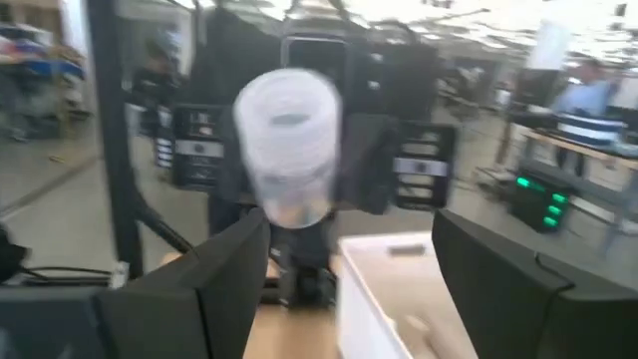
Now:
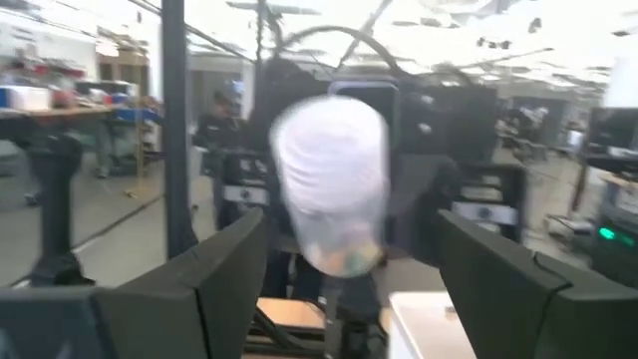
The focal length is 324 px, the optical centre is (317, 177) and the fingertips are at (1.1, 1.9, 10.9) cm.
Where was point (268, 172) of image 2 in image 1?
[220, 125]
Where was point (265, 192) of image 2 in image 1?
[220, 146]
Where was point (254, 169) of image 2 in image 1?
[205, 122]
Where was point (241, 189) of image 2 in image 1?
[195, 144]
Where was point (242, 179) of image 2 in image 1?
[194, 133]
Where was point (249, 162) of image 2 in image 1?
[199, 115]
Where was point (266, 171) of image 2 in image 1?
[218, 124]
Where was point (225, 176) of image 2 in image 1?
[176, 130]
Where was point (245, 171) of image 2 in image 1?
[196, 124]
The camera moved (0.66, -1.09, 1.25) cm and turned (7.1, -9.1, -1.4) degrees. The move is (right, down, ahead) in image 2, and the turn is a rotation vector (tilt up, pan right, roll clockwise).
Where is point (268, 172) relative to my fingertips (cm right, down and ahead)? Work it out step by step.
Same point in image 1: (220, 125)
Lens distortion: small
Without the rotation = (220, 125) rotated by (-7.1, 9.1, 1.4) degrees = (276, 165)
Shift in x = 276 - 268 = 8 px, too small to triangulate
Estimated depth ≈ 22.1 cm
Right of the camera = (x - centre x) * depth / focal length = (268 - 317) * 22.1 / 324 = -3.3 cm
Down from the camera = (y - centre y) * depth / focal length = (172 - 177) * 22.1 / 324 = -0.3 cm
Offset = (right, down, depth) - fingertips = (-3.3, -0.3, 22.1) - (1.1, 1.9, 10.9) = (-4.4, -2.2, 11.2) cm
Between the fingers? no
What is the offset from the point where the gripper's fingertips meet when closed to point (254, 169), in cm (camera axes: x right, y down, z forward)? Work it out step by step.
Same point in image 1: (205, 122)
Lens distortion: small
Without the rotation = (205, 122) rotated by (-7.1, 9.1, 1.4) degrees = (262, 162)
Shift in x = 262 - 254 = 8 px, too small to triangulate
Estimated depth ≈ 22.2 cm
Right of the camera = (x - centre x) * depth / focal length = (254 - 317) * 22.2 / 324 = -4.3 cm
Down from the camera = (y - centre y) * depth / focal length = (169 - 177) * 22.2 / 324 = -0.5 cm
Offset = (right, down, depth) - fingertips = (-4.3, -0.5, 22.2) - (1.1, 1.9, 10.9) = (-5.4, -2.4, 11.3) cm
Between the fingers? no
